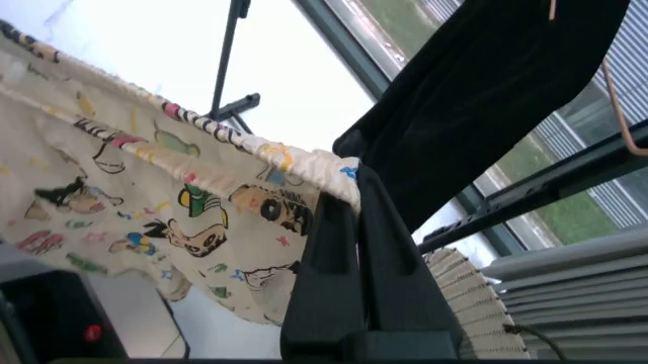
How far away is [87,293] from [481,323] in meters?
0.917

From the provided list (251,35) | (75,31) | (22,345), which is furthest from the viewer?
(251,35)

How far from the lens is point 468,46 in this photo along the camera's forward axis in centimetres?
54.8

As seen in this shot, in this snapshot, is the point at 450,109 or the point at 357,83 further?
the point at 357,83

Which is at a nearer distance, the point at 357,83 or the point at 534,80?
the point at 534,80

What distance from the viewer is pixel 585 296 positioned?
109.0 centimetres

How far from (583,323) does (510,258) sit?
303mm

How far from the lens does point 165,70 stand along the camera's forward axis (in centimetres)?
102.1

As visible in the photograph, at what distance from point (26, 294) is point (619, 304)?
5.146 feet

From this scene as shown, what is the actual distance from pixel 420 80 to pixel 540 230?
1109mm

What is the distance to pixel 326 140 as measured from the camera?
1.264 m

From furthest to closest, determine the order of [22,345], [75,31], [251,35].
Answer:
[251,35]
[75,31]
[22,345]

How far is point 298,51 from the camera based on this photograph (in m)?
1.439

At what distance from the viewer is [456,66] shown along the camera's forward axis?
558 mm

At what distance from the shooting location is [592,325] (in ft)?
3.674

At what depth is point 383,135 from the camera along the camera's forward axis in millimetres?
687

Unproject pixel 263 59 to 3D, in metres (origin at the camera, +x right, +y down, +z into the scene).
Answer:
(-0.232, -0.492, 1.305)

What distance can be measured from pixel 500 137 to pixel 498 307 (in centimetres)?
52.4

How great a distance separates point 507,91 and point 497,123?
0.049 meters

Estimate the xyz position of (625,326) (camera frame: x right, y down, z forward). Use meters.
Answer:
(0.993, 0.473, 1.056)

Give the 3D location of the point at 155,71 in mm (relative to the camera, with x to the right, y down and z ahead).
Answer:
(-513, -342, 1001)

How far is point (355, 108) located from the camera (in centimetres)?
141.7

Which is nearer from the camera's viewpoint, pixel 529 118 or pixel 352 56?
pixel 529 118
